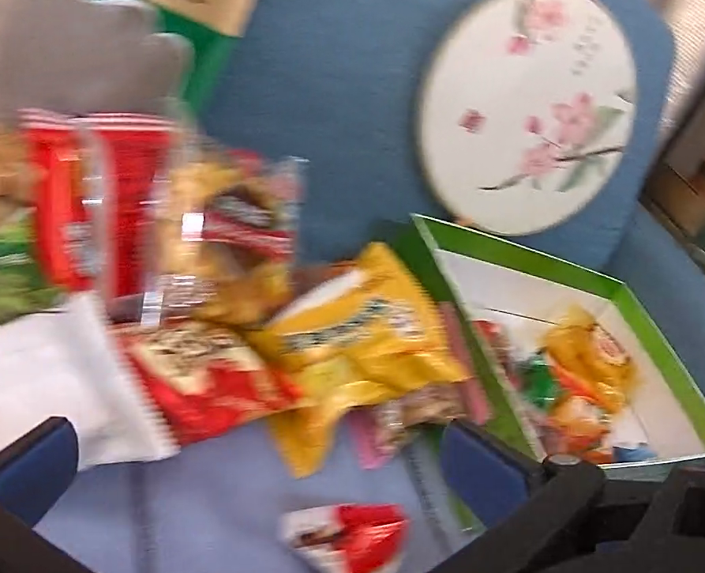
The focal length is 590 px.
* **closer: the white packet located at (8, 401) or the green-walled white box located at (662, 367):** the white packet
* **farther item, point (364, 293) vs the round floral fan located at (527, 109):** the round floral fan located at (527, 109)
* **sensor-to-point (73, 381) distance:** 0.191 m
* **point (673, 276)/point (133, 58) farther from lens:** point (673, 276)
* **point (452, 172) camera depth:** 0.416 m
